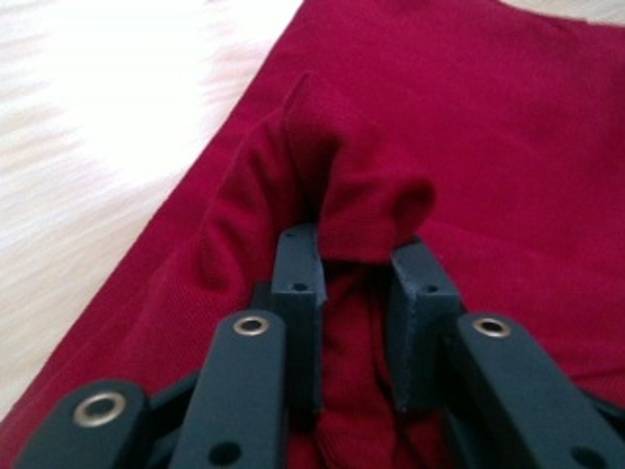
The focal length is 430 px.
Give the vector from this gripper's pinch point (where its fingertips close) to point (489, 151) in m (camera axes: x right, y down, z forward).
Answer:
(0.072, -0.046, 0.081)

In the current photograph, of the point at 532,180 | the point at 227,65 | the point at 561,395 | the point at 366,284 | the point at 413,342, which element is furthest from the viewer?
the point at 227,65

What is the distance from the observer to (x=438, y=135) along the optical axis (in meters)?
0.201

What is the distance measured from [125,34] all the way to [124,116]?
2.63 inches

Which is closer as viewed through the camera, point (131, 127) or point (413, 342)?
point (413, 342)

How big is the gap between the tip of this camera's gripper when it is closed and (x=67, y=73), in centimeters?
18.0

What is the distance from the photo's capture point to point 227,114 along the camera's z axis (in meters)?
0.194

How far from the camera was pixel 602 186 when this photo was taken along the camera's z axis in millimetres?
184

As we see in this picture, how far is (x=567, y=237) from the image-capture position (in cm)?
16.7

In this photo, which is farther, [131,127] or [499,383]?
[131,127]

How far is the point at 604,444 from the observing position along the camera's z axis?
5.0cm

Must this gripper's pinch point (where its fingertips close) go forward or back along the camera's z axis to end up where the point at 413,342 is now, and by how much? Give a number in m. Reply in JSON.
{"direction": "back", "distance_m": 0.035}

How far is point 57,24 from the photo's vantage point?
0.230 m

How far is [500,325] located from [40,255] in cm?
14.9

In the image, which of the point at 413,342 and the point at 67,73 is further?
the point at 67,73

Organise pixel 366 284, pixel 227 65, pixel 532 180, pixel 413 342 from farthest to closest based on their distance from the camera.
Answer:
pixel 227 65, pixel 532 180, pixel 366 284, pixel 413 342

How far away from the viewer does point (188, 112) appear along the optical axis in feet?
0.632

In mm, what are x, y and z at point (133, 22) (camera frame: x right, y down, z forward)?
(-99, -117, 232)

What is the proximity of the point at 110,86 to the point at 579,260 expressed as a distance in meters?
0.216

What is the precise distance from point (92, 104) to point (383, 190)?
0.532 ft

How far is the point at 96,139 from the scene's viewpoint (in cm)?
18.0

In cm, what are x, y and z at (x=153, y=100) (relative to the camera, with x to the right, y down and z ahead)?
(-7.4, -6.2, 19.6)

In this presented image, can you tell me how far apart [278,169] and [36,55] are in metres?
0.181

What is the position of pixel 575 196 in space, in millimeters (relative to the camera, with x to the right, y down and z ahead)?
(112, -16, 180)

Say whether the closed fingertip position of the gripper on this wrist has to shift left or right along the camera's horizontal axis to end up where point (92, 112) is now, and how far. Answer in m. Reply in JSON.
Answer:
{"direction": "left", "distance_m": 0.108}

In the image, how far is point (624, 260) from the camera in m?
0.160
